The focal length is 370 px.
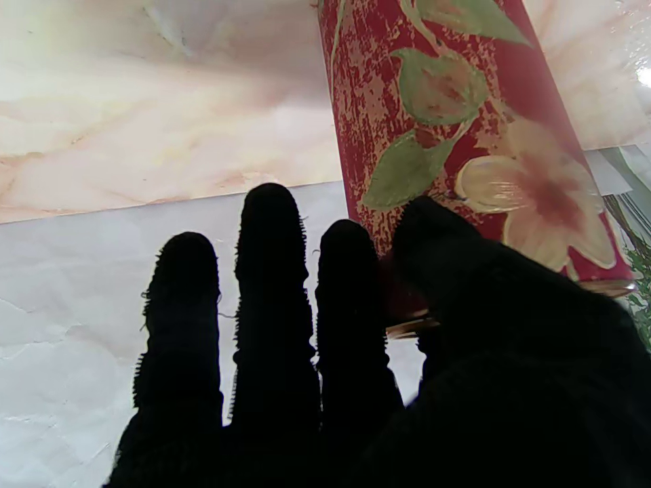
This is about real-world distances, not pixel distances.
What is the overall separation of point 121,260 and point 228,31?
0.700 ft

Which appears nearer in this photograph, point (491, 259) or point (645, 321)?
point (491, 259)

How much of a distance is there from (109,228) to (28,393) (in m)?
0.130

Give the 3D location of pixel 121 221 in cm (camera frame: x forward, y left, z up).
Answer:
(32.0, 17.4, 1.9)

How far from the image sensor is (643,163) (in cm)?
69.6

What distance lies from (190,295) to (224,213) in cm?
27.1

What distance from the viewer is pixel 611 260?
96mm

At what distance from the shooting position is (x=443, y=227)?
0.086 meters

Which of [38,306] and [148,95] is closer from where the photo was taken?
[148,95]

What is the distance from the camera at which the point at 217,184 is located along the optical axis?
0.323 metres

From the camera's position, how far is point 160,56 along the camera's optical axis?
0.630 feet

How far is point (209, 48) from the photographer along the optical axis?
0.196 metres

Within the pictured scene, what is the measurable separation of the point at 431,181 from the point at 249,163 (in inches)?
8.92

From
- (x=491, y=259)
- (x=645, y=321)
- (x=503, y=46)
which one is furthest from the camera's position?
(x=645, y=321)

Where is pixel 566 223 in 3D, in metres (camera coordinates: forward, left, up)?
(0.098, -0.065, 0.006)

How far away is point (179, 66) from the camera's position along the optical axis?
0.201m

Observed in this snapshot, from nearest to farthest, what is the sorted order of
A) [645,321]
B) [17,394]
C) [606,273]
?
[606,273] → [17,394] → [645,321]

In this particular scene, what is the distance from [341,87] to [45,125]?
17.8 cm

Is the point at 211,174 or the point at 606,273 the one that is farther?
the point at 211,174

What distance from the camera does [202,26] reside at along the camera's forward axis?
0.184 metres

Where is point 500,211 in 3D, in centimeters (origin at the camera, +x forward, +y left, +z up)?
(10.0, -4.8, 0.9)

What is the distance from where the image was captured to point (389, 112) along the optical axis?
0.121m
